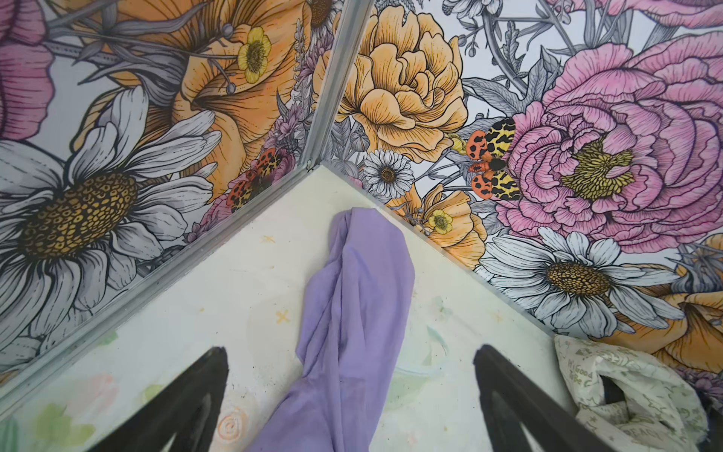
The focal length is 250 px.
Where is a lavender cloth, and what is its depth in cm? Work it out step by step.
Position in the image: (357, 300)
Edges: (301, 327), (395, 362)
Apparent size = √((395 − 301)² + (362 − 327)²) = 100 px
Actual size ≈ 15.1 cm
Depth = focal length × actual size ÷ apparent size = 250 × 15.1 ÷ 100 = 37.8 cm
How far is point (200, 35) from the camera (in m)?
0.258
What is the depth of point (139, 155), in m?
0.275
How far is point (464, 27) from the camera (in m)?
0.413
